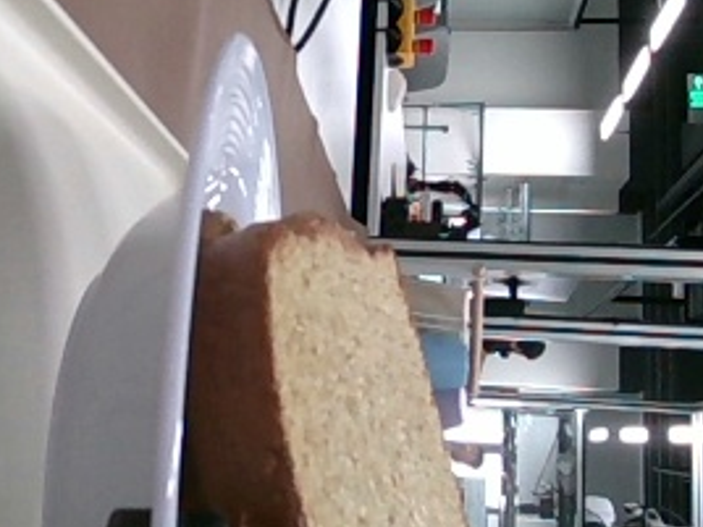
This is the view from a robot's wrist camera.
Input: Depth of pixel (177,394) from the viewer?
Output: 15.6 cm
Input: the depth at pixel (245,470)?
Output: 16.4 cm
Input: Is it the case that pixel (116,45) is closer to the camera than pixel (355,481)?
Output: No
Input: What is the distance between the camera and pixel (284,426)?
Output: 16.6 cm
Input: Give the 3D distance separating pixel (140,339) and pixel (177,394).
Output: 1.8 cm
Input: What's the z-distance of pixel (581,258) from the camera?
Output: 146.6 cm
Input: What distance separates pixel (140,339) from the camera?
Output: 17.0 cm
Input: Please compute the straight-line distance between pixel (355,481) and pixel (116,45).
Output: 24.7 cm
